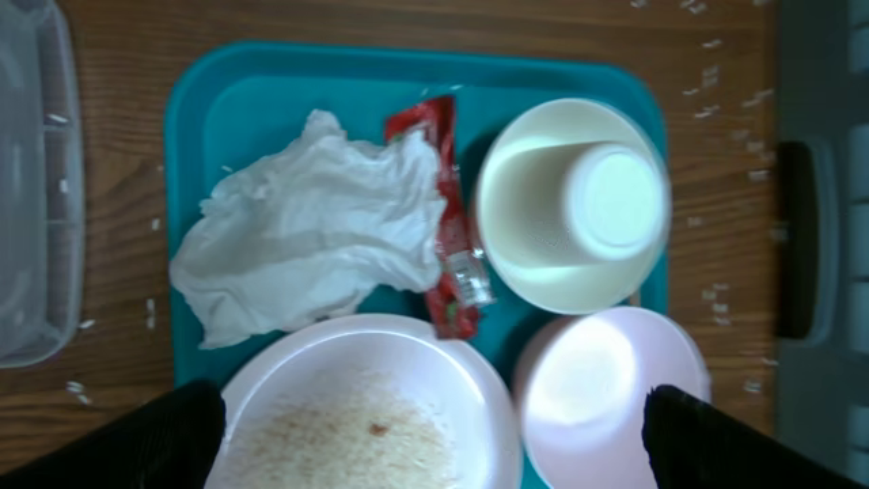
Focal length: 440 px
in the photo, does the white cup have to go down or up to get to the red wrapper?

Down

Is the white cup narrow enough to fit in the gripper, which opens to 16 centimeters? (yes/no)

Yes

